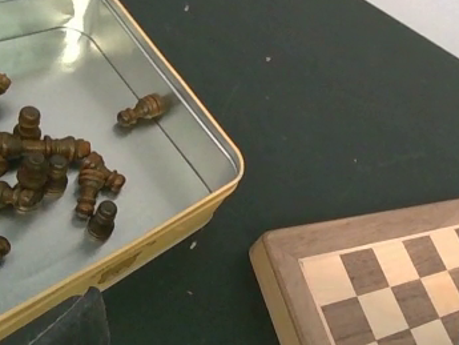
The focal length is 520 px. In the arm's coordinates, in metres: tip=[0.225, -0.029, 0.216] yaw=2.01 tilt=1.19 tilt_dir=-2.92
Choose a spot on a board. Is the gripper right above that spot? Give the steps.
Board: at (366, 292)
Spot straight below the gripper: below the picture
Offset right in the picture: about 0.155 m
Offset up in the picture: about 0.111 m
Picture right, in the arm's axes = (cos(yaw), sin(yaw)) = (cos(2.01), sin(2.01)) = (-0.425, 0.905)
Picture up, in the arm's axes = (-sin(yaw), cos(yaw)) = (-0.905, -0.425)
Move = offset right * picture right + offset up * picture up = 0.155 * (-0.425, 0.905) + 0.111 * (-0.905, -0.425) = (-0.166, 0.093) m
Target = tip + move = (0.225, -0.029) + (-0.166, 0.093) = (0.059, 0.064) m
Length of the move = sqrt((-0.166)^2 + 0.093^2) = 0.190 m
Lined up (within 0.02 m)? 0.190 >= 0.02, so no
